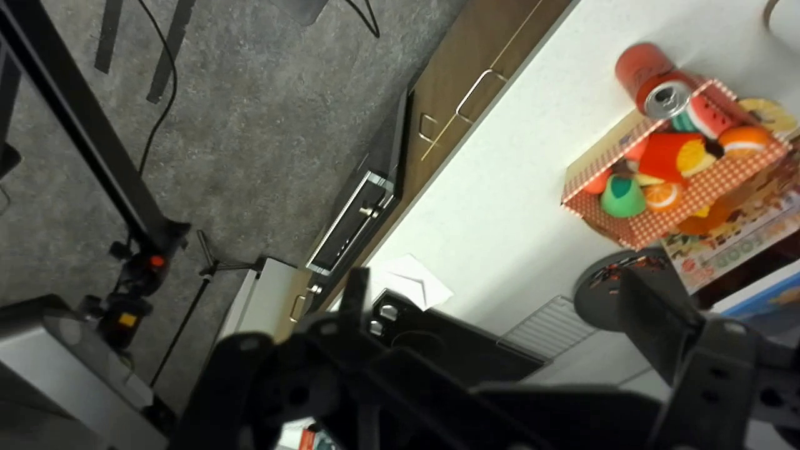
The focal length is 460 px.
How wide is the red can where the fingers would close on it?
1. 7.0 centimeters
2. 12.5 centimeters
1. 7.0 centimeters
